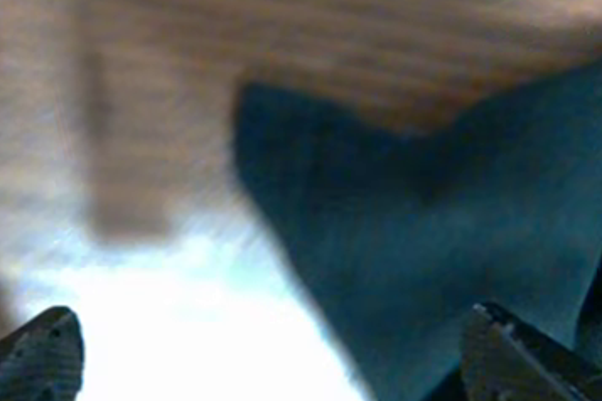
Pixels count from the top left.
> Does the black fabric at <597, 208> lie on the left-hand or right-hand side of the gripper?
right
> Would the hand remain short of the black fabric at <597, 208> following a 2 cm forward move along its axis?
yes
